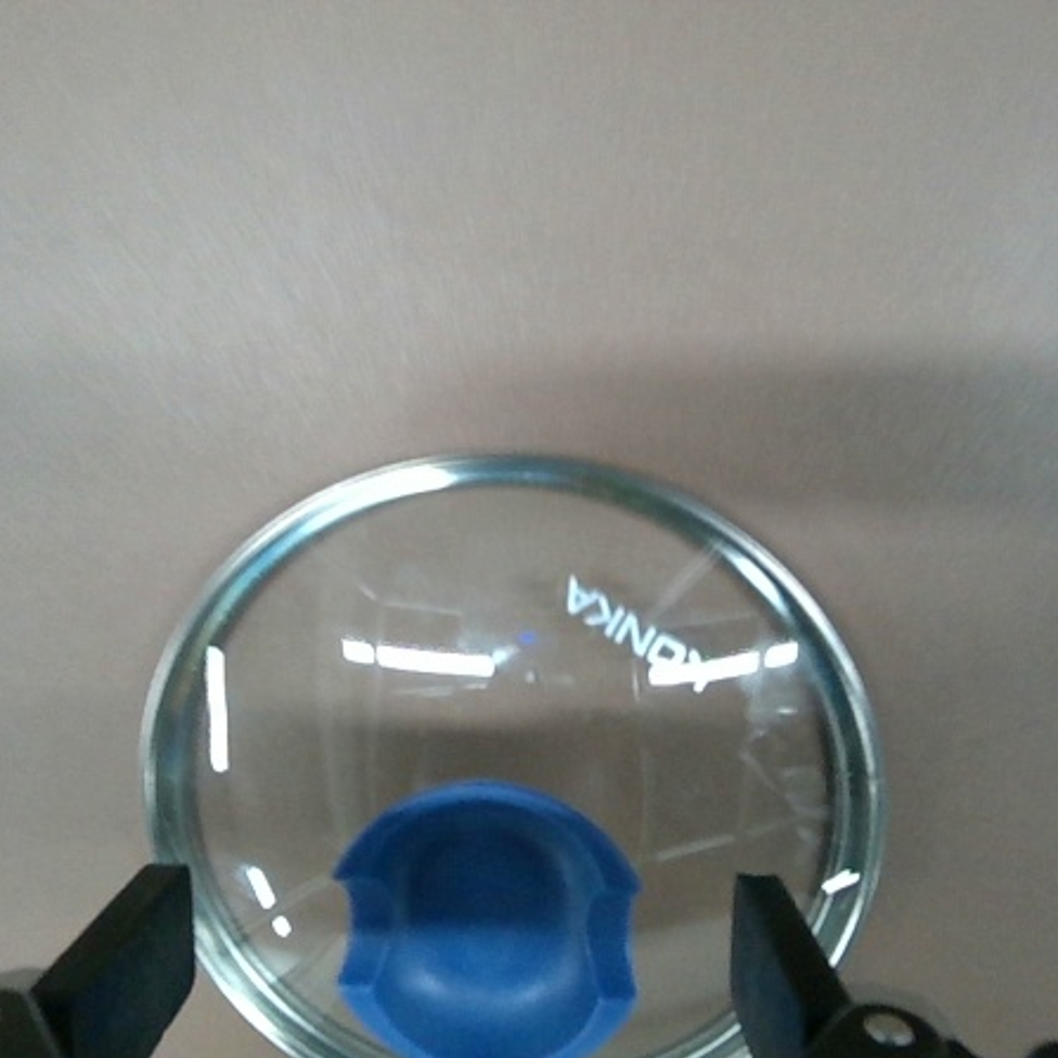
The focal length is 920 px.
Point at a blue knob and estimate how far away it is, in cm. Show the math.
Position in the image: (479, 936)
Edge pixels: (349, 930), (630, 930)
Span in the image = 630 - 349 = 281 px
Real span ~ 5.3 cm
Distance = focal length * real span / span in the image = 920 * 5.3 / 281 = 17.4 cm
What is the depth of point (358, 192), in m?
0.19
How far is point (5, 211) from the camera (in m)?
0.20
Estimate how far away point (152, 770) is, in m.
0.23
